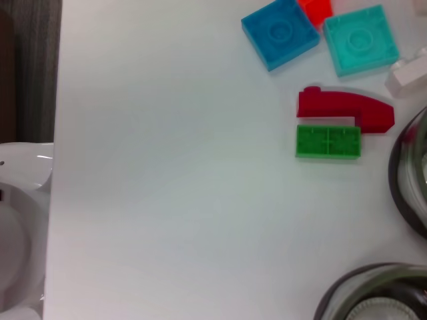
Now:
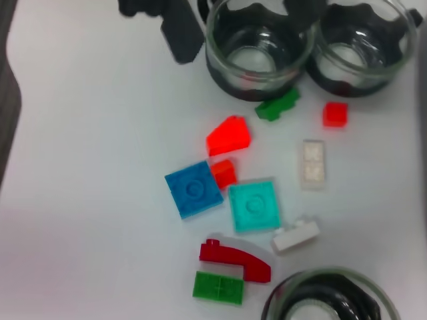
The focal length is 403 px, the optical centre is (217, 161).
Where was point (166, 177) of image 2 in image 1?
[243, 20]
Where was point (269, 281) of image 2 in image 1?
[392, 124]
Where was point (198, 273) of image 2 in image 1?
[299, 127]
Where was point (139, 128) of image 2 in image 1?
out of view
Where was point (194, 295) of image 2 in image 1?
[297, 154]
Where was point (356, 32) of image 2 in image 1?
out of view
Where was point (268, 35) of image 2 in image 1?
out of view
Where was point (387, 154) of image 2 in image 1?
out of view
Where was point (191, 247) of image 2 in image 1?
[284, 105]
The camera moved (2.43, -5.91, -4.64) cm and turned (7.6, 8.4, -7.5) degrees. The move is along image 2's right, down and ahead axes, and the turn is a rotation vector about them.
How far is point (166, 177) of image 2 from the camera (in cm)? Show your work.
Same point in image 1: (243, 20)
Lens distortion: small
With the camera's turn undone = (243, 20) rotated by (-7.6, -8.4, 7.5) degrees = (198, 78)
Shift in y = 78 - 177 = -99 px
Pixels from centre = 78 - 161 = -83 px
Depth = (focal length * move down - pixels from centre * move ahead) / shift = (403 * (-5.91) - (-83) * (-4.64)) / (-99) = (-2381.73 - 385.12) / (-99) = -2766.85 / (-99) = 27.9 cm
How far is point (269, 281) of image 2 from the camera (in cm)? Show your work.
Same point in image 1: (392, 124)
Lens distortion: small
With the camera's turn undone = (392, 124) rotated by (-7.6, -8.4, 7.5) degrees = (325, 196)
Shift in y = 196 - 281 = -85 px
Pixels from centre = 196 - 161 = 35 px
Depth = (focal length * move down - pixels from centre * move ahead) / shift = (403 * (-5.91) - 35 * (-4.64)) / (-85) = (-2381.73 - (-162.4)) / (-85) = -2219.33 / (-85) = 26.1 cm
